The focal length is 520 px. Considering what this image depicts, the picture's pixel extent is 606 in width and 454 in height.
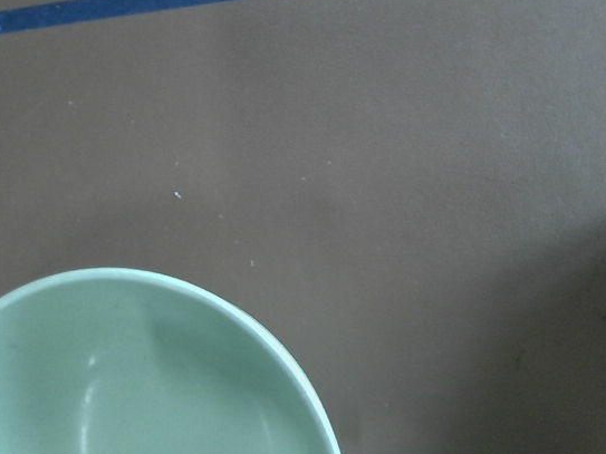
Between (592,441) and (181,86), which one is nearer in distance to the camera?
(592,441)

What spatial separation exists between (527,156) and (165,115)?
13.7 cm

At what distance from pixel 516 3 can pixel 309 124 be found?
0.288 feet

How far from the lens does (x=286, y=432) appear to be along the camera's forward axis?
18.5 cm

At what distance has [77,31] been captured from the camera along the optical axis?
210 mm

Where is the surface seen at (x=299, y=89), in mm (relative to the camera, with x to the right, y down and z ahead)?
(-1, -53, 197)

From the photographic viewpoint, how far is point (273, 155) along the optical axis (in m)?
0.197

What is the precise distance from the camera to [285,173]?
196 mm

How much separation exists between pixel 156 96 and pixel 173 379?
11.0cm

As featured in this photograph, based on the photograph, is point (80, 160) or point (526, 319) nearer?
point (526, 319)

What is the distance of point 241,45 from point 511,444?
6.97 inches

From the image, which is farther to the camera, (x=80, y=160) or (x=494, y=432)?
(x=80, y=160)

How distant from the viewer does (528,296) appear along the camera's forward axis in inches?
7.21

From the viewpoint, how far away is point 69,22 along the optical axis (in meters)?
0.211

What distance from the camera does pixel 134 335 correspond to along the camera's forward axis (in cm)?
18.6

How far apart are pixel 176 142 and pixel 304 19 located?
69mm

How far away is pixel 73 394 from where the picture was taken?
0.612 ft

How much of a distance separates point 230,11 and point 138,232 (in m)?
0.095

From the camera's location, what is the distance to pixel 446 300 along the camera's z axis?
0.612ft

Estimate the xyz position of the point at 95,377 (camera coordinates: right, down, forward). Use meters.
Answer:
(-0.076, 0.055, 0.188)

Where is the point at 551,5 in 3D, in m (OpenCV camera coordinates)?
(0.091, -0.081, 0.188)
